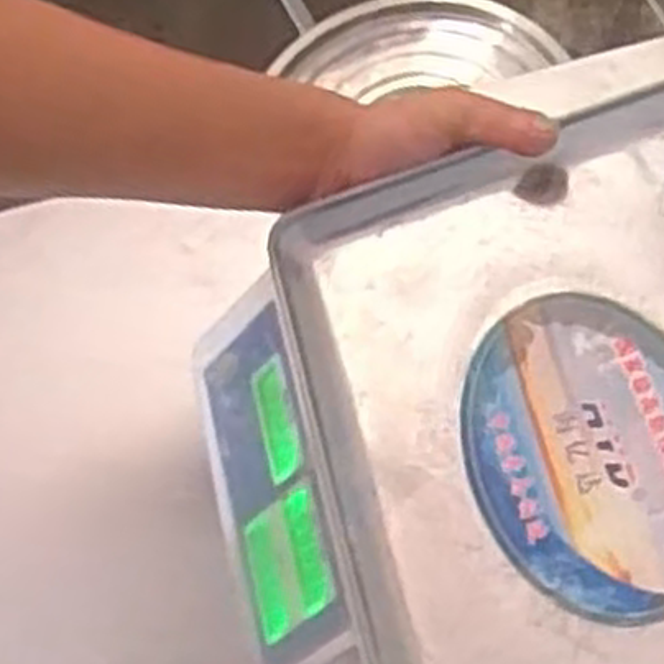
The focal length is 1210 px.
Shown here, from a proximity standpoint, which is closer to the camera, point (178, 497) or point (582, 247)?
point (582, 247)

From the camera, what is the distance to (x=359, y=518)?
532 mm

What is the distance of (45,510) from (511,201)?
36.2 centimetres

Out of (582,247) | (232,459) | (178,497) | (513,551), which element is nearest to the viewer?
(513,551)

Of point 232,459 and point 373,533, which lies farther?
point 232,459

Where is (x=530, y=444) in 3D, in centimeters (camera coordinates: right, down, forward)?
(8.9, 5.1, 53.7)

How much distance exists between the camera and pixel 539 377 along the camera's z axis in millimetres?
551

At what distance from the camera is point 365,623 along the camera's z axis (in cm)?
51.9

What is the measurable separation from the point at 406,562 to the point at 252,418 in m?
0.150

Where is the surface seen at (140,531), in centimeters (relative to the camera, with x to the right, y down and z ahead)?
(-11.2, 11.9, 73.3)

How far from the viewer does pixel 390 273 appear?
1.952 ft

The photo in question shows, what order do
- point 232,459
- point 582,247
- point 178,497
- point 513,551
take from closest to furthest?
point 513,551 → point 582,247 → point 232,459 → point 178,497

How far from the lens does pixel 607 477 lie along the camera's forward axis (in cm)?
52.1

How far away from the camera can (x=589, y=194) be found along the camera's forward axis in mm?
587

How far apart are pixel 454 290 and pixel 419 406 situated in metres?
0.065

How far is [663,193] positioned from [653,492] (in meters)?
0.151

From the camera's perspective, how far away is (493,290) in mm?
581

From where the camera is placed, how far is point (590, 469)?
1.720 ft

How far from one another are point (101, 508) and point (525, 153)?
1.140 feet

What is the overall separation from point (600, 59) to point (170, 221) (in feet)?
0.955

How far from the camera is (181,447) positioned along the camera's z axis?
0.738 meters

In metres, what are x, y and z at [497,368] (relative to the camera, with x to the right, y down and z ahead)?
(0.077, 0.017, 0.558)
